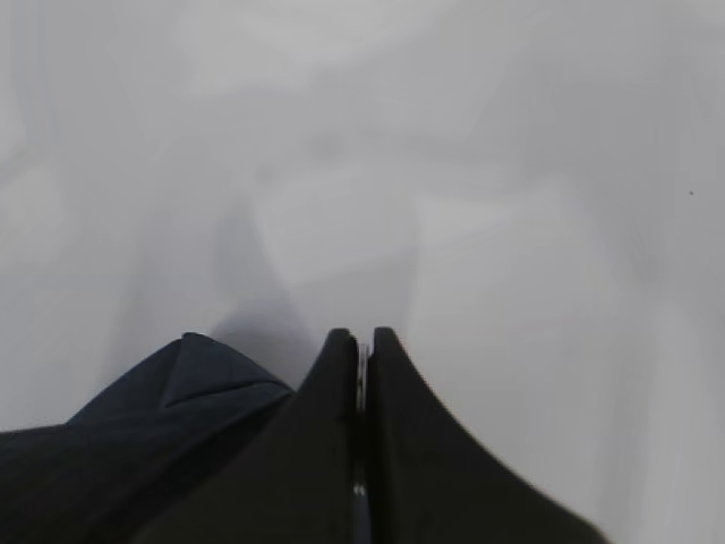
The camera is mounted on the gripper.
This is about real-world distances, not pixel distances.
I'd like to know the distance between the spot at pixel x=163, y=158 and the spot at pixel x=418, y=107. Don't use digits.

thirteen centimetres

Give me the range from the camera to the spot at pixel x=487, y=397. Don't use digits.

twenty-three centimetres

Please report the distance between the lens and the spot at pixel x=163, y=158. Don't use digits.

twenty-nine centimetres

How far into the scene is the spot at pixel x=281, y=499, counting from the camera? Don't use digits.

six centimetres

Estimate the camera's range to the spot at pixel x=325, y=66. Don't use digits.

twenty-eight centimetres

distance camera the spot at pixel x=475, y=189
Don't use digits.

twenty-five centimetres

